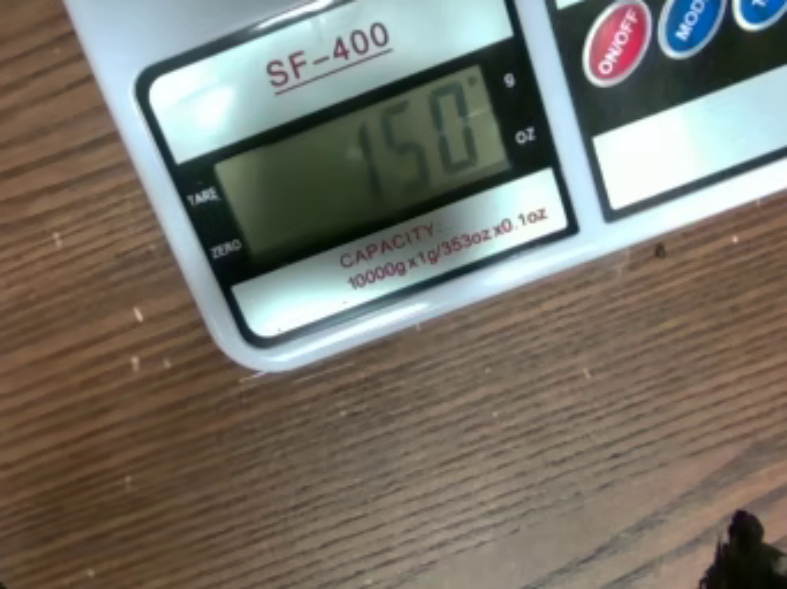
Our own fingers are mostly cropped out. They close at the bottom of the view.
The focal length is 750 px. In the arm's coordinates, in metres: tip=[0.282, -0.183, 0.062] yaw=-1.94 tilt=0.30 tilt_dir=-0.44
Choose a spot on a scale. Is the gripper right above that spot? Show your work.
Scale: pixel (447, 88)
Spot straight below the gripper: (356, 414)
Gap right in the image: about 0.016 m
Gap up in the image: about 0.067 m
Image right, in the arm's axes = (cos(yaw), sin(yaw)) = (cos(-1.94), sin(-1.94)) = (-0.361, -0.933)
Image up, in the arm's axes = (-sin(yaw), cos(yaw)) = (0.933, -0.361)
Move = gap right * image right + gap up * image up = 0.016 * (-0.361, -0.933) + 0.067 * (0.933, -0.361) = (0.057, -0.039) m
Goal = tip + move = (0.282, -0.183) + (0.057, -0.039) = (0.339, -0.222) m
Distance to move = sqrt(0.057^2 + (-0.039)^2) = 0.069 m
Lined up (within 0.02 m)? 0.069 >= 0.02, so no
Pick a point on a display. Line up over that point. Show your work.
Display: pixel (341, 178)
Spot straight below the gripper: (356, 414)
Gap right in the image: about -0.003 m
Gap up in the image: about 0.050 m
Image right, in the arm's axes = (cos(yaw), sin(yaw)) = (cos(-1.94), sin(-1.94)) = (-0.361, -0.933)
Image up, in the arm's axes = (-sin(yaw), cos(yaw)) = (0.933, -0.361)
Move = gap right * image right + gap up * image up = -0.003 * (-0.361, -0.933) + 0.050 * (0.933, -0.361) = (0.048, -0.015) m
Goal = tip + move = (0.282, -0.183) + (0.048, -0.015) = (0.330, -0.198) m
Distance to move = sqrt(0.048^2 + (-0.015)^2) = 0.050 m
Lined up before moving (within 0.02 m)? 0.050 >= 0.02, so no
